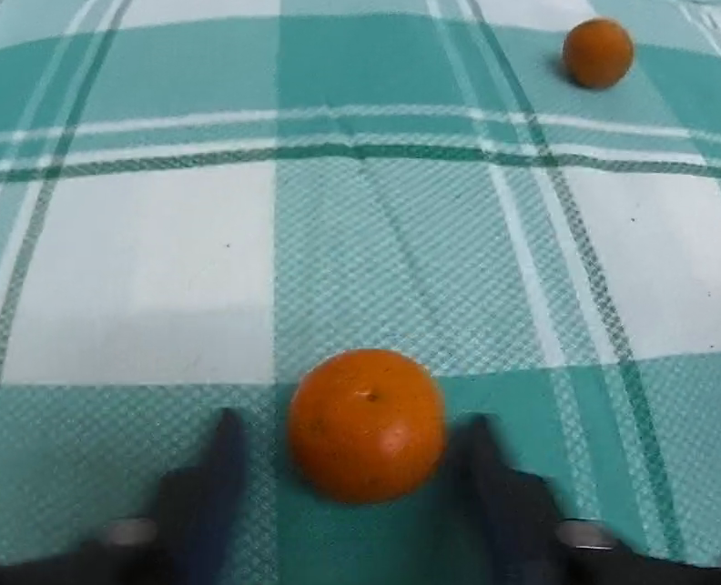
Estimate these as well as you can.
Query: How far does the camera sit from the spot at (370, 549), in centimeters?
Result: It's 11.2 cm away.
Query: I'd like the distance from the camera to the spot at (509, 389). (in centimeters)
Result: 13.6 cm, roughly.
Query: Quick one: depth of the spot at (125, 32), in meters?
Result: I'd estimate 0.222 m.
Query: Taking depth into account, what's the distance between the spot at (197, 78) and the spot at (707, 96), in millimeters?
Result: I get 236 mm.
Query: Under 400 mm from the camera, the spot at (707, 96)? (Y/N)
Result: Y
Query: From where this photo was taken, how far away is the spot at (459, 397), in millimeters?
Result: The spot at (459, 397) sits about 134 mm away.
